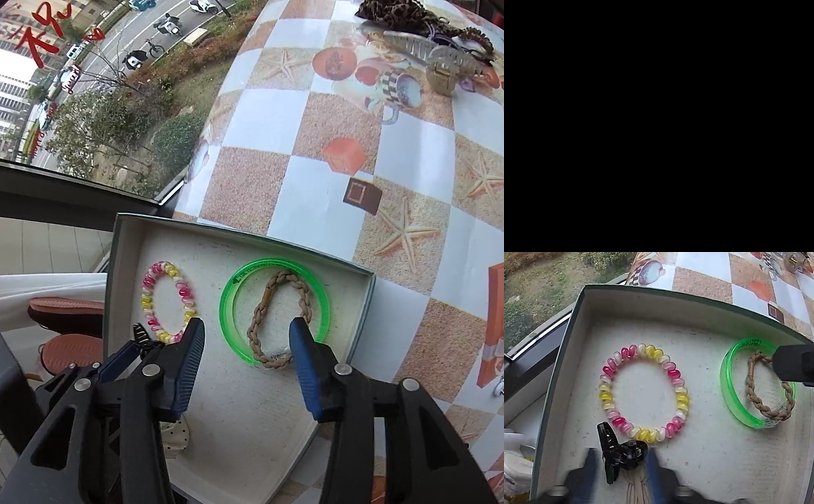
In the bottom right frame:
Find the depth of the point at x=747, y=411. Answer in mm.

138 mm

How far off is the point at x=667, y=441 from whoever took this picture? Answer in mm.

139 mm

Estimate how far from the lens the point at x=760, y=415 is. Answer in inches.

5.8 in

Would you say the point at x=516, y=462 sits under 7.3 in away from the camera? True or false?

False

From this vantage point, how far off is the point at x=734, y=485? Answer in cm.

13.4 cm

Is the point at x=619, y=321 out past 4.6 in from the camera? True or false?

True

